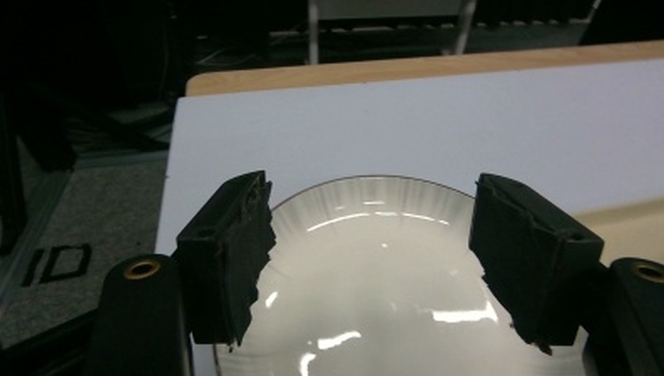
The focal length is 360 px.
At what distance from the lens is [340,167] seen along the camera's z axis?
30.3 centimetres

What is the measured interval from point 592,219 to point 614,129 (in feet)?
0.53

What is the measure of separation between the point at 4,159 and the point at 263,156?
45.79 inches

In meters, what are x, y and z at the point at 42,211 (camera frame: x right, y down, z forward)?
(-0.887, 0.072, 1.120)

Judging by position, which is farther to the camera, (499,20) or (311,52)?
(499,20)

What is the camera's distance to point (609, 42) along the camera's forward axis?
134.5cm

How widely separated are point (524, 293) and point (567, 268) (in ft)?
0.04

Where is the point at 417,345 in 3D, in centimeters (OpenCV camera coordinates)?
(4.6, 8.4, 19.3)

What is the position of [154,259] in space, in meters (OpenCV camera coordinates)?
(-0.034, 0.014, 0.070)

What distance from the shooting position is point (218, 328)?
7.3 cm

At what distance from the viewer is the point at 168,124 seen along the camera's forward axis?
1452 millimetres

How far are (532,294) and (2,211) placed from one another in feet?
4.57

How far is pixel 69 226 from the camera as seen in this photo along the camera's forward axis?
3.539 feet

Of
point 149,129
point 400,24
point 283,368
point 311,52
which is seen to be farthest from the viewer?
point 400,24

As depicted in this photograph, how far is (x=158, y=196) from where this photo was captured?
117.6 cm

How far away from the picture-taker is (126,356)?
5.1 centimetres

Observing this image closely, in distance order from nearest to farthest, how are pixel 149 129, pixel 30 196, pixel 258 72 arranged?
pixel 258 72, pixel 30 196, pixel 149 129

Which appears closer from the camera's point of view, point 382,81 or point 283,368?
point 283,368

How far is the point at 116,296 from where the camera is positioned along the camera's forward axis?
0.06 m

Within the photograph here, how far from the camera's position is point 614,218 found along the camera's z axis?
0.26 metres

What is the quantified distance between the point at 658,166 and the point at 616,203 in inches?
3.21

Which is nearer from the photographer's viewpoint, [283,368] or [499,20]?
[283,368]

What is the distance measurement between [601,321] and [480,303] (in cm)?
15.5
